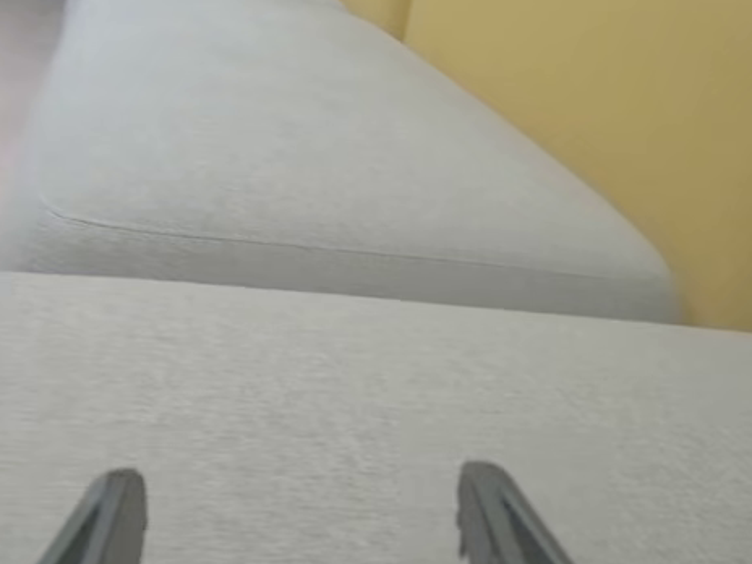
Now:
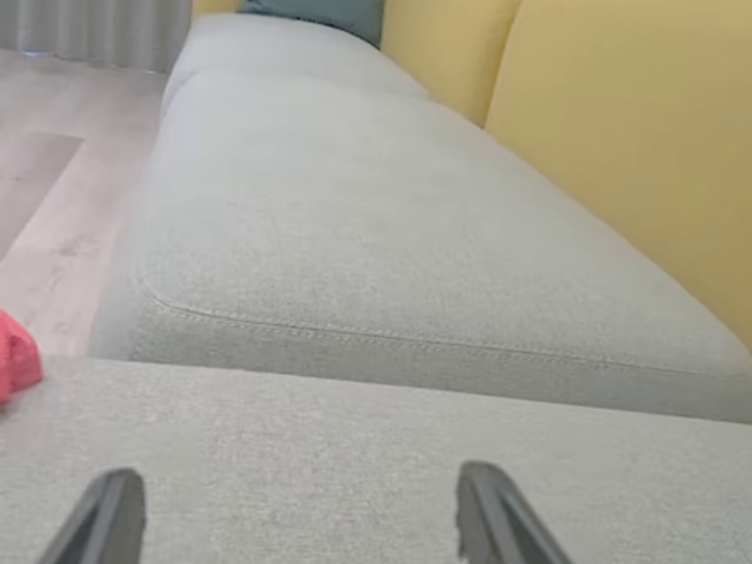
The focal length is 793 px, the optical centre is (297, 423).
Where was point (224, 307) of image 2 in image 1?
[123, 217]
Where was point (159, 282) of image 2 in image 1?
[52, 193]
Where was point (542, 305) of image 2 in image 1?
[457, 211]
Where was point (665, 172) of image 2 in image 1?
[581, 79]
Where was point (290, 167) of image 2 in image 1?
[195, 74]
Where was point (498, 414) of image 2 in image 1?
[407, 313]
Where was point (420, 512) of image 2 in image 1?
[321, 411]
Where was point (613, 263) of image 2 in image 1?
[529, 170]
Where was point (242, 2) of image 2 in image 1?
out of view
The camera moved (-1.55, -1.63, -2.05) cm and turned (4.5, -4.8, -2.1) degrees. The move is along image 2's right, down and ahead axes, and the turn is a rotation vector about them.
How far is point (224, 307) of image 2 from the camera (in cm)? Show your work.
In image 1: (123, 217)
Lens distortion: small
Without the rotation = (123, 217) rotated by (-4.5, 4.8, 2.1) degrees = (200, 280)
Shift in y = 280 - 307 = -27 px
Pixels from centre = 280 - 423 = -143 px
Depth = (focal length · move down - pixels from centre · move ahead) / shift = (793 · (-1.63) - (-143) · (-2.05)) / (-27) = (-1292.59 - 293.15) / (-27) = -1585.74 / (-27) = 58.7 cm
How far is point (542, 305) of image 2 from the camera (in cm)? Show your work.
In image 1: (457, 211)
Lens distortion: small
Without the rotation = (457, 211) rotated by (-4.5, 4.8, 2.1) degrees = (531, 280)
Shift in y = 280 - 305 = -25 px
Pixels from centre = 280 - 423 = -143 px
Depth = (focal length · move down - pixels from centre · move ahead) / shift = (793 · (-1.63) - (-143) · (-2.05)) / (-25) = (-1292.59 - 293.15) / (-25) = -1585.74 / (-25) = 63.4 cm
